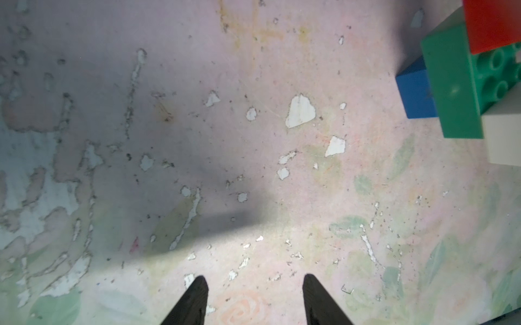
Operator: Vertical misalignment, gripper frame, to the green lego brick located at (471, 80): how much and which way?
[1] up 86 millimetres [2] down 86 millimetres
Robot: [1]
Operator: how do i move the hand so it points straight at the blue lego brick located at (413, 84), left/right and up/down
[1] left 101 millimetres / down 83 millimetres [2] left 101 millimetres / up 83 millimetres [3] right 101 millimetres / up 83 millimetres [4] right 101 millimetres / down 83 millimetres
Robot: [3]
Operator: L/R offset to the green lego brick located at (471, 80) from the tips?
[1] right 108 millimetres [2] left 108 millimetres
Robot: [1]
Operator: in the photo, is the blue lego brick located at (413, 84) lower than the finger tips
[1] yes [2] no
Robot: [2]
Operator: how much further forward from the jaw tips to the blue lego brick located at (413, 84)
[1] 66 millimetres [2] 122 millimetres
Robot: [1]
